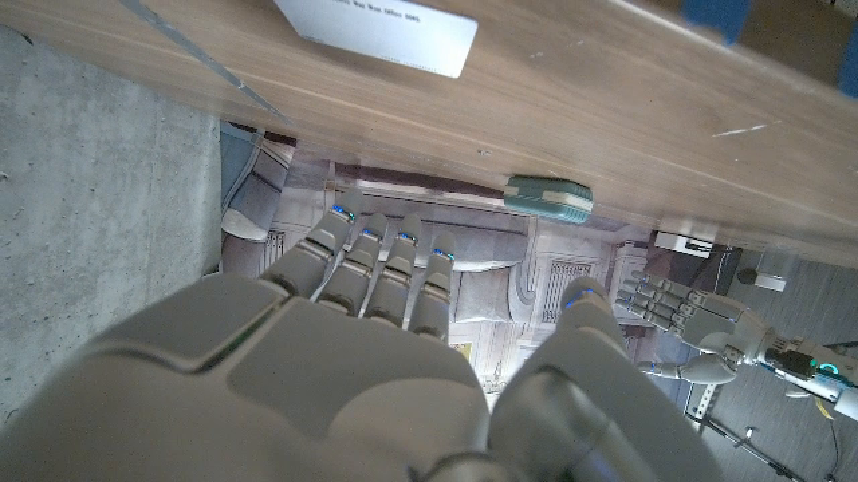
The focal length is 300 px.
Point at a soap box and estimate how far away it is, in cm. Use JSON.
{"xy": [548, 197], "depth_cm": 42.6}
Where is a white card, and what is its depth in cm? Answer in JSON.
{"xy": [380, 27], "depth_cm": 13.2}
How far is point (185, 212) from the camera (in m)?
0.61
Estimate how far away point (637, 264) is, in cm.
104.8
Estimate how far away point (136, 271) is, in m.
0.49
